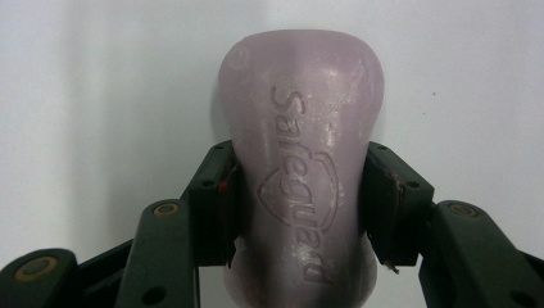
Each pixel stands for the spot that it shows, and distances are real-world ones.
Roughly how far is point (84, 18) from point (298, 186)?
10.4 cm

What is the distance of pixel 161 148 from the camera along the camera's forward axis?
4.34 inches

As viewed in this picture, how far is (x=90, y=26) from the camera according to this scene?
105 millimetres

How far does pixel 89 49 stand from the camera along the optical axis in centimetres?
10.6

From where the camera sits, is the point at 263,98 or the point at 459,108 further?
the point at 459,108

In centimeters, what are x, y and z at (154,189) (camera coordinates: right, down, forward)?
(-4.8, 1.4, 11.2)

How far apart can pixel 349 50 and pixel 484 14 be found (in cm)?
7.0

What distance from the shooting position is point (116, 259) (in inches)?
2.57

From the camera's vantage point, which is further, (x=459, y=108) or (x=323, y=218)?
(x=459, y=108)

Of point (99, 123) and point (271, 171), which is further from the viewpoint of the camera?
point (99, 123)

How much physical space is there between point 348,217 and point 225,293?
7.1cm

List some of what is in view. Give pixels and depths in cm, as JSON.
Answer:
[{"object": "pale purple soap bar", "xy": [300, 159], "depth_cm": 6.7}]

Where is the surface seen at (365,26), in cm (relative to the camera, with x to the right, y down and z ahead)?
(3.4, -4.7, 10.2)

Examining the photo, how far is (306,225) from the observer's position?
69 mm

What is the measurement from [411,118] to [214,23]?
8.2cm

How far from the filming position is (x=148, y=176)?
0.11 metres

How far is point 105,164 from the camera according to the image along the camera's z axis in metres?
0.11

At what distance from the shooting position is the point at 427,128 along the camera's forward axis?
4.17 inches
